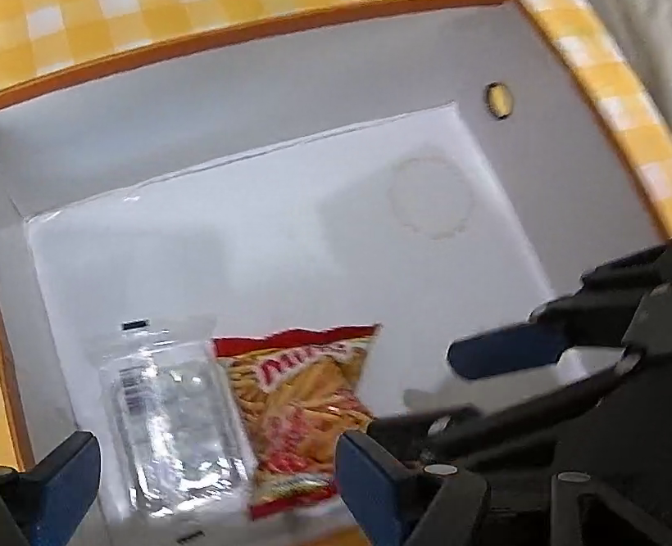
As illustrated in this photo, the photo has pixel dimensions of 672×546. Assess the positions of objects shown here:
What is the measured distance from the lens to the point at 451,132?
392mm

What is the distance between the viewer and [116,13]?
15.17 inches

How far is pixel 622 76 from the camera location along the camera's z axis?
0.461 metres

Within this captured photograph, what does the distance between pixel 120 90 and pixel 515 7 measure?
21.4 cm

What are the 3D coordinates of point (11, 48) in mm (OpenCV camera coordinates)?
(-218, -161, 361)

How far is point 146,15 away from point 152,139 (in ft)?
0.482

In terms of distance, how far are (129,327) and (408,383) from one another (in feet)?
0.496

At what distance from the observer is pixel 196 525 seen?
10.68 inches

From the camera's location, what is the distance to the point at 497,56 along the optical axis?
13.24 inches

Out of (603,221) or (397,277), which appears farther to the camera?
(397,277)

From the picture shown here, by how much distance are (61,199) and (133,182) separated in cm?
4.2

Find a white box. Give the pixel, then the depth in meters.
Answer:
(526,46), 0.311 meters

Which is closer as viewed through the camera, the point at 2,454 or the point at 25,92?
the point at 25,92

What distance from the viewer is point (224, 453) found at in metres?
0.278

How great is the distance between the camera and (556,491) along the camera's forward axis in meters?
0.093

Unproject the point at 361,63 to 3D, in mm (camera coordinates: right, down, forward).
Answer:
(17, -112, 317)

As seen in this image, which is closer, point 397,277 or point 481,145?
point 397,277

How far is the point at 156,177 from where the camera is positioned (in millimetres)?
337
